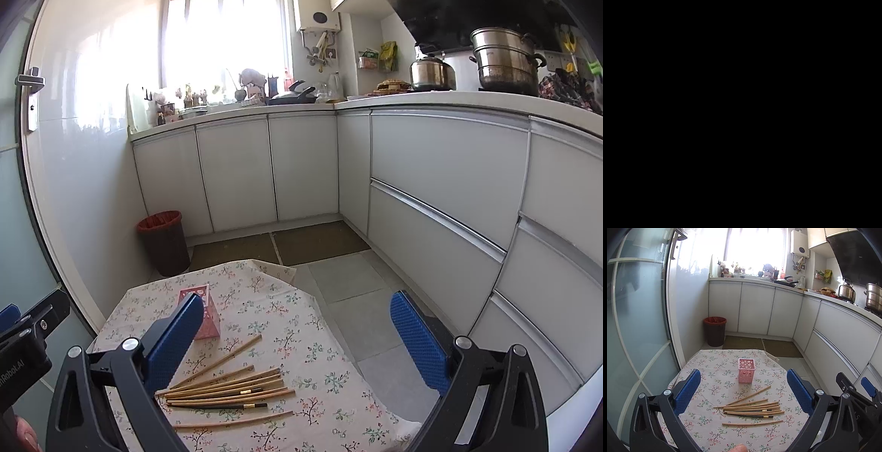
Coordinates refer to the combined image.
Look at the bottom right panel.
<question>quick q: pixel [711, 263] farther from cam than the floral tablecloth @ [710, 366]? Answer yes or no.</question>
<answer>yes</answer>
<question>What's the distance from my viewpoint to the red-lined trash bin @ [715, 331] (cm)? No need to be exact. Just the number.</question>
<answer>111</answer>
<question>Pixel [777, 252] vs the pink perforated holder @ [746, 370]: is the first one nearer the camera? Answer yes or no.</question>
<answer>no</answer>
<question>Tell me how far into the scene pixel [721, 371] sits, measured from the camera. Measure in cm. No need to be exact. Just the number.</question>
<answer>55</answer>
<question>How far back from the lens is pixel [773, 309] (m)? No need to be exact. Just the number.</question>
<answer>1.26</answer>
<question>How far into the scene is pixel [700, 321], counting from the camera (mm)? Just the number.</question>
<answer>1060</answer>
